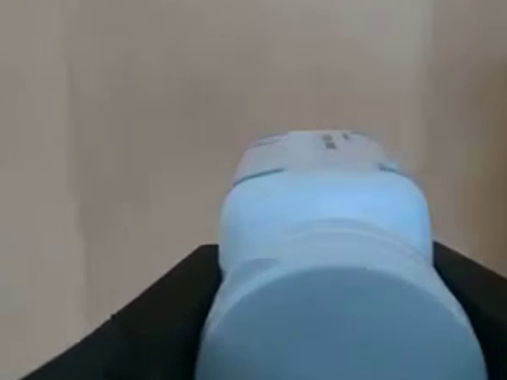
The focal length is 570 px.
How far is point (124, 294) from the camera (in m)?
0.24
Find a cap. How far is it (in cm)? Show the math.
Pixel: (224, 339)
Edge pixels: (198, 360), (481, 357)
Apparent size = √((481 - 198)² + (360 - 357)²) = 283 px
Actual size ≈ 3.7 cm
Depth = focal length × actual size / apparent size = 570 × 3.7 / 283 = 7.5 cm
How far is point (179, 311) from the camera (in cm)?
7.8
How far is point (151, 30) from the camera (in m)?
0.21
